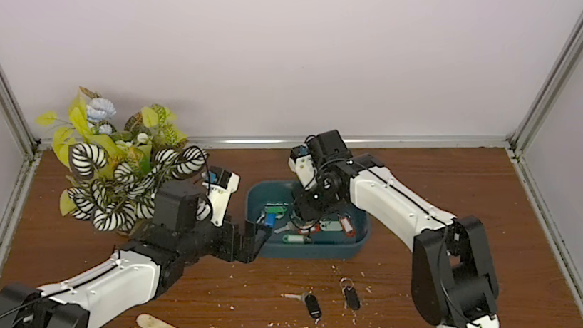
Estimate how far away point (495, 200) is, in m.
1.134
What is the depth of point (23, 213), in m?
1.122
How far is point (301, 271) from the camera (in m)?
1.020
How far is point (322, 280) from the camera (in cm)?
100.2
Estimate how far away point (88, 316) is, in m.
0.500
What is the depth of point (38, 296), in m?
0.518
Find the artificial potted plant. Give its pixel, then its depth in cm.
(123, 173), 87.5 cm
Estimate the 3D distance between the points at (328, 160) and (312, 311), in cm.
28.5
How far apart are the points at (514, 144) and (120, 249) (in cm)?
101.6
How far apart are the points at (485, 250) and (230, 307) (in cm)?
47.8
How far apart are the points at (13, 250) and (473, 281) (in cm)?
87.1
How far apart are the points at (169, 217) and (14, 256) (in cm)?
50.4
